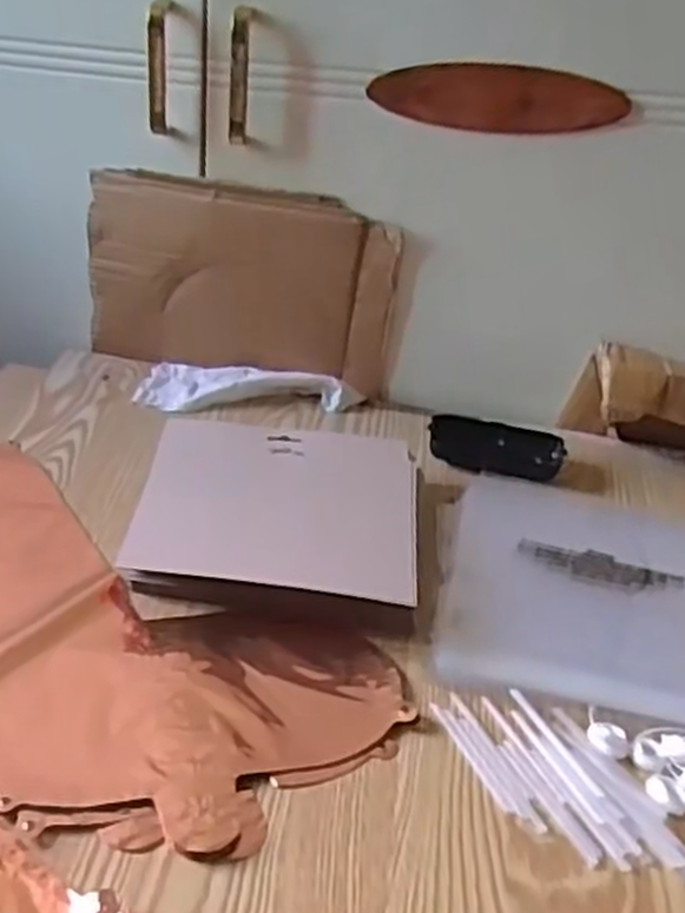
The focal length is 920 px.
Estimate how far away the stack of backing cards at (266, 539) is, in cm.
66.8
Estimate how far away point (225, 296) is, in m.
0.818
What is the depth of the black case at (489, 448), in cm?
77.0
